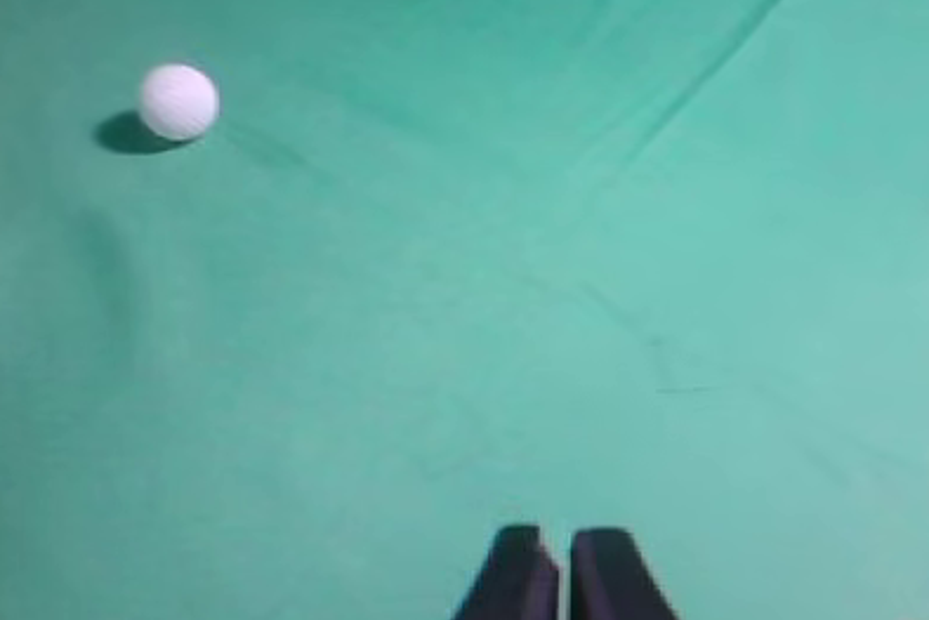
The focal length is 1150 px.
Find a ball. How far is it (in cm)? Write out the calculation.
Position in the image: (178, 95)
Endpoints: (179, 64), (179, 140)
Size in the image = 140 - 64 = 76 px
Real size ≈ 4.0 cm
Distance = focal length · real size / size in the image = 1150 · 4.0 / 76 = 60.5 cm
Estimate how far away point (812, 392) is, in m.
0.496
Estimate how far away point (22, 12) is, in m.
0.743
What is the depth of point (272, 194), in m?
0.604
